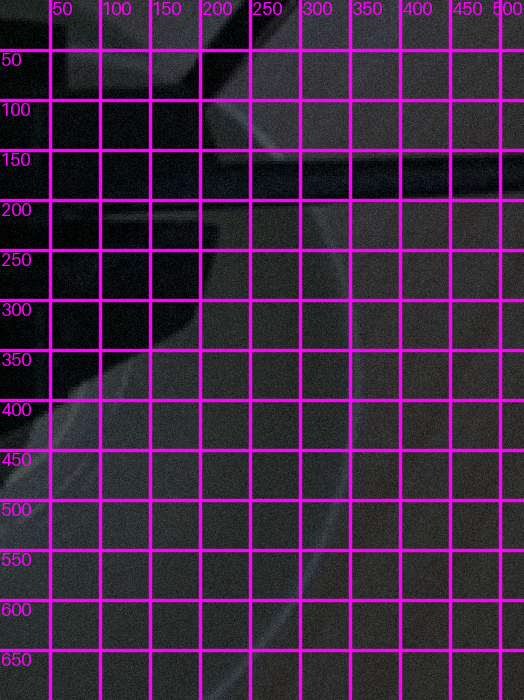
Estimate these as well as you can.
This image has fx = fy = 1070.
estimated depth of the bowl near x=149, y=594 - 0.217 m
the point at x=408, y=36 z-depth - 0.287 m
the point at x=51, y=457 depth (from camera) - 0.241 m
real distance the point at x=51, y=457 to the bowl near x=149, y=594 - 0.041 m
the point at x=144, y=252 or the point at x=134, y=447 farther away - The point at x=134, y=447
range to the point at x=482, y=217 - 0.311 m
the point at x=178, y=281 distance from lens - 0.102 m
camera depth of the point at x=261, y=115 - 0.267 m
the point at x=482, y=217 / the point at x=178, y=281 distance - 0.223 m
